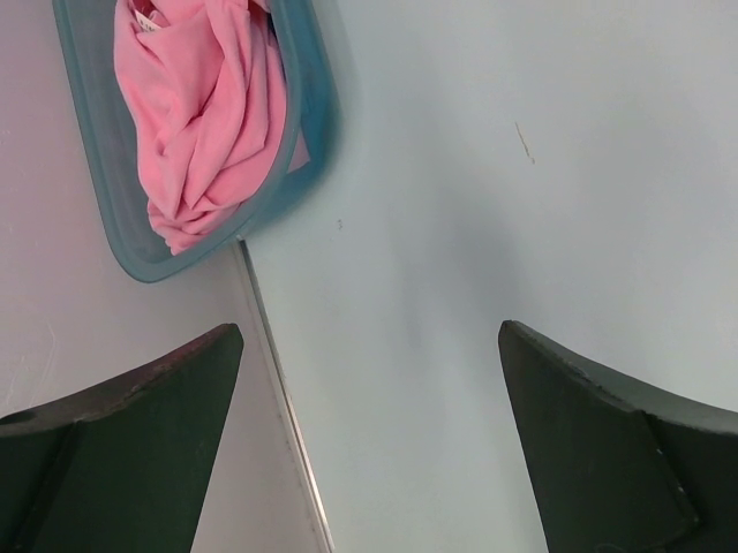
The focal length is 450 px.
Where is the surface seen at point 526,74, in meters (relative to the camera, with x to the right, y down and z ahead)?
(0.082, -0.111, 0.240)

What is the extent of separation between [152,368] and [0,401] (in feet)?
0.900

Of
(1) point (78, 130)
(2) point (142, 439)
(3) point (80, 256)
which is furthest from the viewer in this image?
(1) point (78, 130)

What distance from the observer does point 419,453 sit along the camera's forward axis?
0.299 meters

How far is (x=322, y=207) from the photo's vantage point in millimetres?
335

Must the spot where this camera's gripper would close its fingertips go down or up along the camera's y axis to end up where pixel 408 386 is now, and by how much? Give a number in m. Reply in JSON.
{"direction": "down", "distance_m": 0.053}

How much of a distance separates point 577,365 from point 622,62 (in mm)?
181

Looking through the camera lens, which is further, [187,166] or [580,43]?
[187,166]

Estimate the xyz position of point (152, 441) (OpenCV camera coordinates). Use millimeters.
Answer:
(-45, 33, 91)

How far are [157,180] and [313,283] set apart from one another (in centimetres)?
13.3

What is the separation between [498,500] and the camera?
0.877 feet

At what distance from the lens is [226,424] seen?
1.304ft

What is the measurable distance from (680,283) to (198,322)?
37.9 cm

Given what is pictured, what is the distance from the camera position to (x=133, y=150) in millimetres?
401

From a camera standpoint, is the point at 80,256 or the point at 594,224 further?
the point at 80,256

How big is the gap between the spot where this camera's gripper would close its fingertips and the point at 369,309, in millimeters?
166

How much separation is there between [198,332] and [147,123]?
191 mm

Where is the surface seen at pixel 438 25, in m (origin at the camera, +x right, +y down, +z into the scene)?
(0.040, -0.153, 0.269)

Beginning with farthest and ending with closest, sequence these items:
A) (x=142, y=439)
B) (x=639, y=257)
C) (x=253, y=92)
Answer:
1. (x=253, y=92)
2. (x=639, y=257)
3. (x=142, y=439)

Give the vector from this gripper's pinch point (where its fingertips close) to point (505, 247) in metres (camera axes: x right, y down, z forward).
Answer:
(0.077, -0.036, 0.105)

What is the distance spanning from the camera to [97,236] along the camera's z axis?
0.382 meters

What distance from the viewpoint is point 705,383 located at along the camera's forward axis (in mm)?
202

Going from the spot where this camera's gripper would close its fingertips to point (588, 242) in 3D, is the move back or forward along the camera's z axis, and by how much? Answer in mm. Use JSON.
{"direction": "forward", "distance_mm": 78}

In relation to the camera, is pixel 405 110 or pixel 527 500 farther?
pixel 405 110

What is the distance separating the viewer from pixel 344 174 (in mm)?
321

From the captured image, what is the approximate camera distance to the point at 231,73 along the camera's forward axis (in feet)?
0.910
